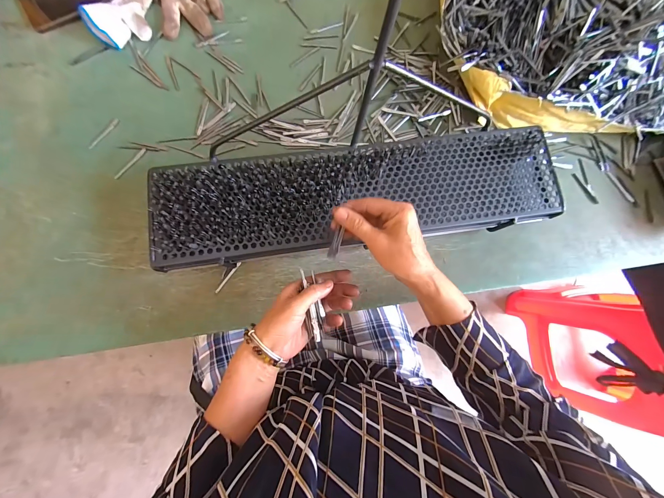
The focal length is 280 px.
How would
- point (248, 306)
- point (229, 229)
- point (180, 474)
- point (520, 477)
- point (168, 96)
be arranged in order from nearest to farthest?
point (520, 477) → point (180, 474) → point (229, 229) → point (248, 306) → point (168, 96)

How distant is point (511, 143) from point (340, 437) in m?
0.472

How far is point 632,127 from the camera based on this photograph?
49.9 centimetres

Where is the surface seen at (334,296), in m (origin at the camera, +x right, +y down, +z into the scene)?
(0.003, 0.063, 0.370)

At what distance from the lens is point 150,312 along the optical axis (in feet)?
1.400

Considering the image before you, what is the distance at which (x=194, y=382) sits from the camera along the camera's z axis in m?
0.487

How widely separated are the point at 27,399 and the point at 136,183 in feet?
3.418

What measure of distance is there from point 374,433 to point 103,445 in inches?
46.20

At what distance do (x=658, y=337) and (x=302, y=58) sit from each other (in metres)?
0.990

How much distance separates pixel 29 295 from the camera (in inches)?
16.40

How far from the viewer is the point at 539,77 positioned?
469 mm

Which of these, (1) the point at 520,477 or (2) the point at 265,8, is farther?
(2) the point at 265,8

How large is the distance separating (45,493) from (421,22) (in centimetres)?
168.7

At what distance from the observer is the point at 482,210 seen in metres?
0.419

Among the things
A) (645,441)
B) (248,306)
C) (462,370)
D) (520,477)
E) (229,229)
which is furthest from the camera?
(645,441)

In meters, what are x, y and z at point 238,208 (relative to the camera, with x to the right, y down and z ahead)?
(-0.128, -0.056, 0.382)

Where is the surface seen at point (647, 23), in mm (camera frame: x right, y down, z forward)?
(488, -348, 432)

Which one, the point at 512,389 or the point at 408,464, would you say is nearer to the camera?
the point at 408,464

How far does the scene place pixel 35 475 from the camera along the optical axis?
940mm

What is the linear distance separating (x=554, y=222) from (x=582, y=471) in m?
0.420

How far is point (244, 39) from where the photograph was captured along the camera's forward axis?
0.514 metres

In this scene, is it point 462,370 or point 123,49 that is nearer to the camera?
point 462,370

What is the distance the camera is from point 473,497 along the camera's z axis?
0.200m
